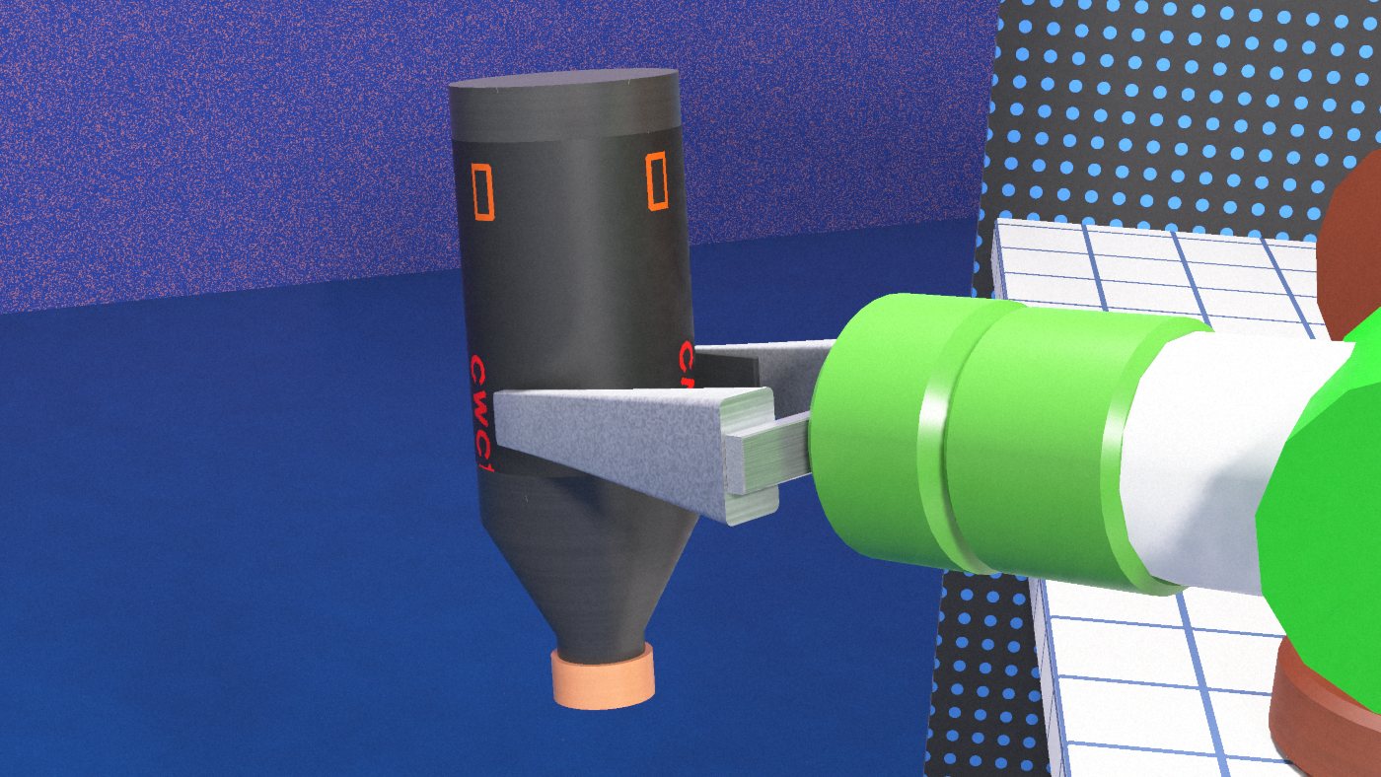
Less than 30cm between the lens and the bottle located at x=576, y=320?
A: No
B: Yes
A
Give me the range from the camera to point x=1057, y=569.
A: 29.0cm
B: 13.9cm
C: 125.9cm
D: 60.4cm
D
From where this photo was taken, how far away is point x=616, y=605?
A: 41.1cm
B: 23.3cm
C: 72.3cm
C
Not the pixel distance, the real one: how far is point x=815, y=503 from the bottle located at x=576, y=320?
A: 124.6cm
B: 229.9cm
B
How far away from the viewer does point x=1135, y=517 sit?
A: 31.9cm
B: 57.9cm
B
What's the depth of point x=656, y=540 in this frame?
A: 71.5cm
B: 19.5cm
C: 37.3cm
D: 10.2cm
A
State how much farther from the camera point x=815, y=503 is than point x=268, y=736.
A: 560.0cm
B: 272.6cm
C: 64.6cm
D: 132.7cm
C
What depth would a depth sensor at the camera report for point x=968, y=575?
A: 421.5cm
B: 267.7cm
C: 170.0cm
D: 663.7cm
C
